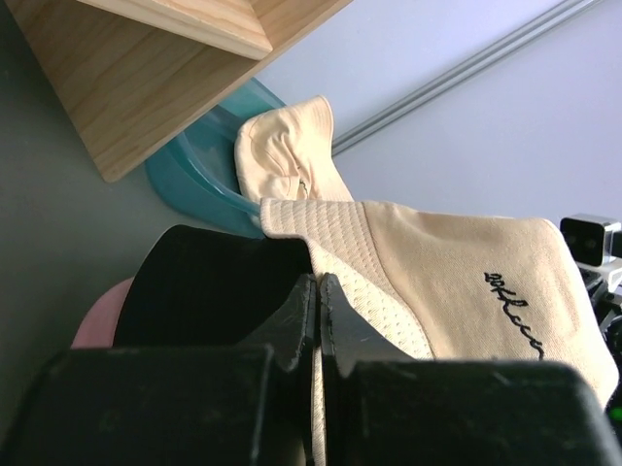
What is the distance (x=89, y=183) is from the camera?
35.3 centimetres

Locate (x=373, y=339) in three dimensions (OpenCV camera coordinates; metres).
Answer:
(0.013, 0.023, 0.084)

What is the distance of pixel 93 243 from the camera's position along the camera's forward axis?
33.1 centimetres

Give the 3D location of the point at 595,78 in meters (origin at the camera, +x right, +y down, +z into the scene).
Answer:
(0.543, -0.302, 0.729)

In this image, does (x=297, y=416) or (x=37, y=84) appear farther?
(x=37, y=84)

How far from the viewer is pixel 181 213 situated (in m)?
0.436

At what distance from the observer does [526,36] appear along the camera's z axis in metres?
0.778

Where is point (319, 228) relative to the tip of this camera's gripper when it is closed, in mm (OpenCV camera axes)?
(1, -22, 49)

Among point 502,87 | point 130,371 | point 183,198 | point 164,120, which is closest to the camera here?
point 130,371

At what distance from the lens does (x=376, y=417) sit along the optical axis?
0.031m

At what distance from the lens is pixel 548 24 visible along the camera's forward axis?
2.492 ft

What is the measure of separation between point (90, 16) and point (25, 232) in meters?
0.193

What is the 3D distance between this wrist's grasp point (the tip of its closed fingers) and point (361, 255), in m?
0.048

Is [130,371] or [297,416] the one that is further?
[297,416]

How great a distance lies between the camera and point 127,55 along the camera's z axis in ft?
1.058

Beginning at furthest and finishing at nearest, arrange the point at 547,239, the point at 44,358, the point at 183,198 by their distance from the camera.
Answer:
the point at 183,198
the point at 44,358
the point at 547,239

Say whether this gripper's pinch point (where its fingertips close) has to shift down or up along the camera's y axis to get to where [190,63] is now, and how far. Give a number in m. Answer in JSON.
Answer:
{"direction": "up", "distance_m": 0.156}

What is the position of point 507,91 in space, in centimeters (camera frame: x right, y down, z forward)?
(40.9, -30.3, 80.3)

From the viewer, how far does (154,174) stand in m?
0.405

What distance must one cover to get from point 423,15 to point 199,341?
69.6cm

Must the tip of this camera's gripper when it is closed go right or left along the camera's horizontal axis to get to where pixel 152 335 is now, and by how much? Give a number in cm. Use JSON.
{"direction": "left", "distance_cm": 9.2}

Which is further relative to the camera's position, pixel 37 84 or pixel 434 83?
pixel 434 83

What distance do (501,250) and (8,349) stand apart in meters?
0.310

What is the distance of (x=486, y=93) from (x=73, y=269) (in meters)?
0.840

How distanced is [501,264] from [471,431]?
17.1 centimetres

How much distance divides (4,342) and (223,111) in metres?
0.424

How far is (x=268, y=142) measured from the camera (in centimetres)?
58.6
